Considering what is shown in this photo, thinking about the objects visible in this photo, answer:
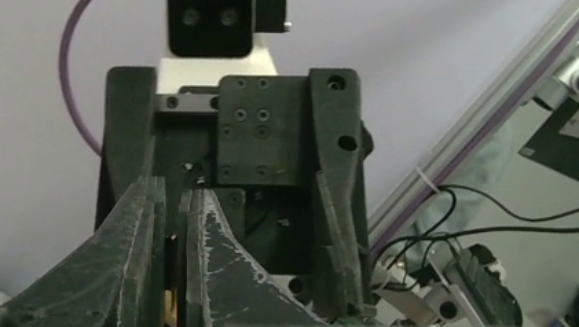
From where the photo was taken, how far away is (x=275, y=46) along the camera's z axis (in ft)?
2.238

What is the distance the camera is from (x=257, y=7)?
0.276m

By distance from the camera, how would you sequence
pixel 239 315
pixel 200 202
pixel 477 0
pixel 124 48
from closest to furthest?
pixel 239 315, pixel 200 202, pixel 124 48, pixel 477 0

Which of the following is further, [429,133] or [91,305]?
[429,133]

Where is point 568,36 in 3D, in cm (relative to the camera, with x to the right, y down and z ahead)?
(32.5, -15.2, 73.1)

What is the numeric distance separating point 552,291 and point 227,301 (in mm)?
3359

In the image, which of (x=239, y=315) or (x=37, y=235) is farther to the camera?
(x=37, y=235)

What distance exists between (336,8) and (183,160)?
478 mm

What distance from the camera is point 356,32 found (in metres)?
0.695

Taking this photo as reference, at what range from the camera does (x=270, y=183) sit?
0.244m

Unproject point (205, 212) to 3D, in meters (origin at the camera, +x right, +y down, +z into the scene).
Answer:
(-0.017, 0.010, 0.119)

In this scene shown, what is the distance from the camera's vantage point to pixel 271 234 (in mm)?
243

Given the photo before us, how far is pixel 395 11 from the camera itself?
0.695 metres

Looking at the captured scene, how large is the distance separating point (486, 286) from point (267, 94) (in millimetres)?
658

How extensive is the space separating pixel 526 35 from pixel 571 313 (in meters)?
2.766

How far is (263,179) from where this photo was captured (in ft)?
0.802

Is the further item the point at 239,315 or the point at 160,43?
the point at 160,43

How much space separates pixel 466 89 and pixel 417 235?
0.194m

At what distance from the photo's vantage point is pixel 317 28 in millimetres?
684

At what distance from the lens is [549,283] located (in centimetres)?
311.4

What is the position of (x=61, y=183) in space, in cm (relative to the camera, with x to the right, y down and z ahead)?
(-27.8, 2.5, 69.4)

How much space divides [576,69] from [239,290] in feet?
2.520

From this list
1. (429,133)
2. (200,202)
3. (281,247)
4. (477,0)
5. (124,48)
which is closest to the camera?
(200,202)
